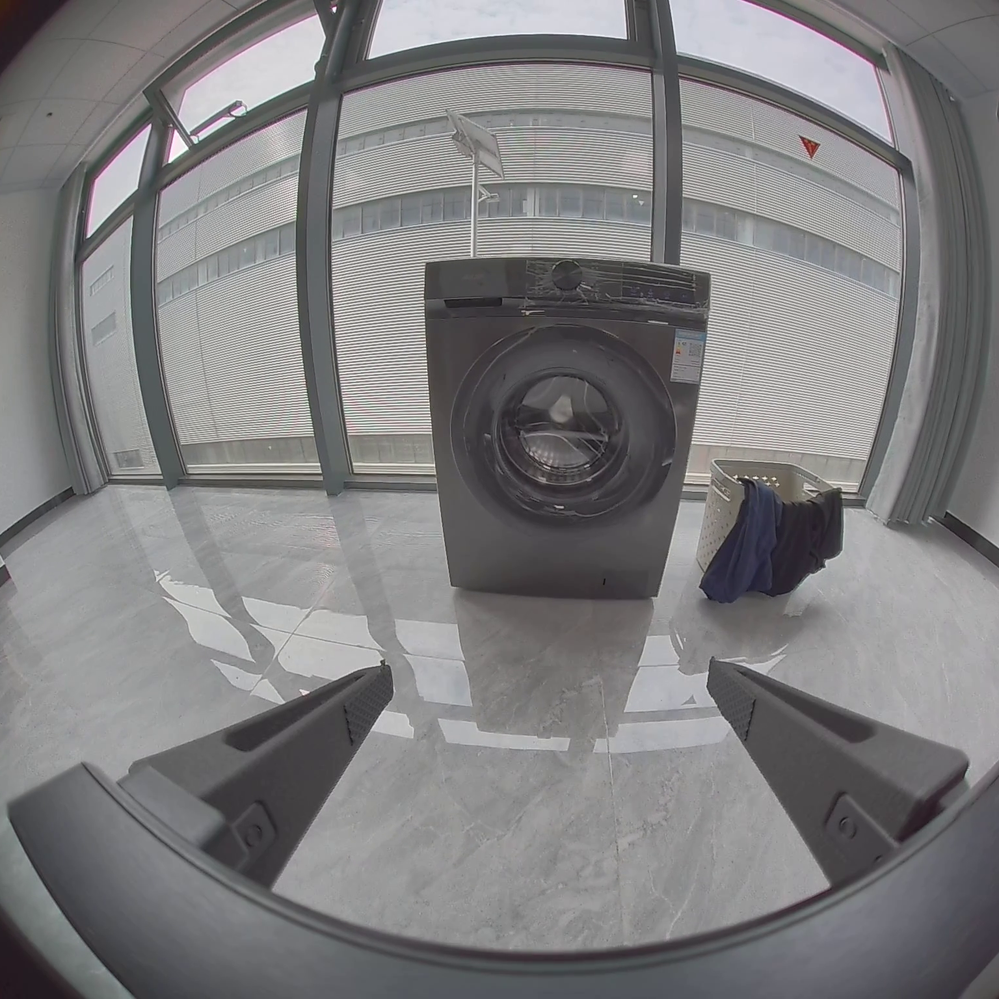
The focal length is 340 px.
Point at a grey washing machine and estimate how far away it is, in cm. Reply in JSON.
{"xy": [562, 369], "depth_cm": 67.0}
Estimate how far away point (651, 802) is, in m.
0.44
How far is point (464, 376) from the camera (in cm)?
68.6
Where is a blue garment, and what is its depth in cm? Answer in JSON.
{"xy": [740, 567], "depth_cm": 79.1}
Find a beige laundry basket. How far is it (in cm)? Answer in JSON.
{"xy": [797, 484], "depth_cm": 99.5}
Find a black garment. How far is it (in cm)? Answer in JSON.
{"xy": [810, 529], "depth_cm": 79.6}
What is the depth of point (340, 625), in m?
0.79
